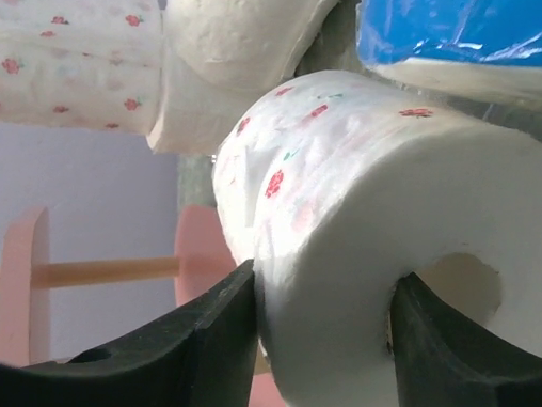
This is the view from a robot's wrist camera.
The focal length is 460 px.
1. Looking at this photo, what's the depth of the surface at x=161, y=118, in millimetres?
368 millimetres.
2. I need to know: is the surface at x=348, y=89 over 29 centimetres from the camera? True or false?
False.
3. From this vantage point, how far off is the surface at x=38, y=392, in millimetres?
48 millimetres.
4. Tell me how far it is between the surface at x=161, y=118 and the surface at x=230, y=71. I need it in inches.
2.7 inches.
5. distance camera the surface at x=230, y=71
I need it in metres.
0.335 metres.
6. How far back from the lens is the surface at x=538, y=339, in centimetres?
14.0 centimetres.
